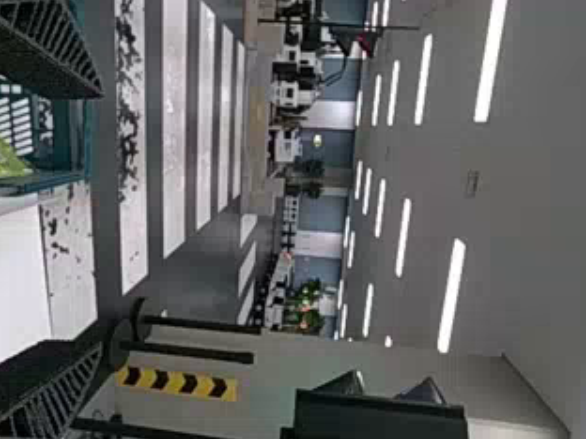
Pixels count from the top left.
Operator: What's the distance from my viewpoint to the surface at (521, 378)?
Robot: Roughly 286.1 cm
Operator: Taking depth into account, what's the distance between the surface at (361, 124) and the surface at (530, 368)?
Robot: Roughly 1085.8 cm
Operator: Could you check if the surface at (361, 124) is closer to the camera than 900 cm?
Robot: No
